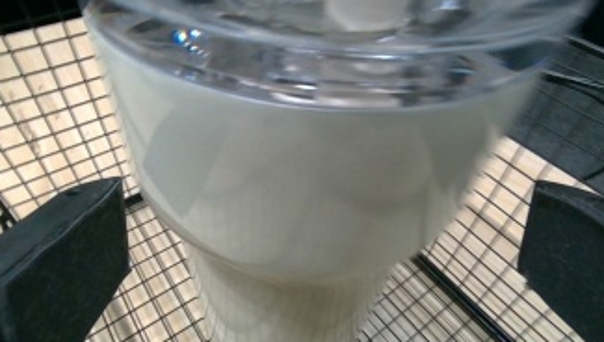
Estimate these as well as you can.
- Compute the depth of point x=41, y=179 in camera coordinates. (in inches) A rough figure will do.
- Somewhere near 12 in.
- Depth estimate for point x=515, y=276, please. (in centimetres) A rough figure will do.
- Point x=515, y=276 sits about 27 cm away.
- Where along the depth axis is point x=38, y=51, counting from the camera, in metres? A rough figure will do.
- Roughly 0.41 m.
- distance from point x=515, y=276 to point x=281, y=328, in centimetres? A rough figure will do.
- That's roughly 21 cm.
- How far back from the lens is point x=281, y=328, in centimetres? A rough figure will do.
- Maybe 13 cm.
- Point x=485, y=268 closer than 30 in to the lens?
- Yes.
